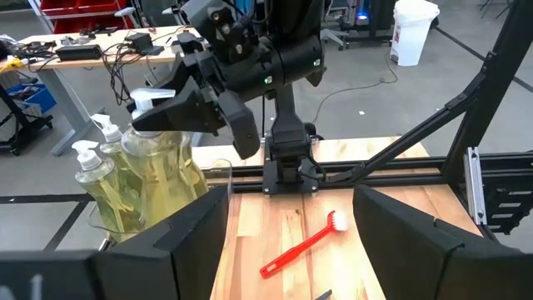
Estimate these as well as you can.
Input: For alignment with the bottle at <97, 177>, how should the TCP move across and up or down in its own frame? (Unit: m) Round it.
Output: The alignment correction needed for the bottle at <97, 177> in the tool frame is 0.29 metres to the left and 0.13 metres down.
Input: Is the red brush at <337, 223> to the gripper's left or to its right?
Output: Looks like right.
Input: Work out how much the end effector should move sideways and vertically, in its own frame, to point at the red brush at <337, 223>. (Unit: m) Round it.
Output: Move 0.12 metres to the right and 0.25 metres down.
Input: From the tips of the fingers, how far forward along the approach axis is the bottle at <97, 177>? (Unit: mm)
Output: It's 297 millimetres.
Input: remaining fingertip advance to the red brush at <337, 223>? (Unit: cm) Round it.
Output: Approx. 35 centimetres.
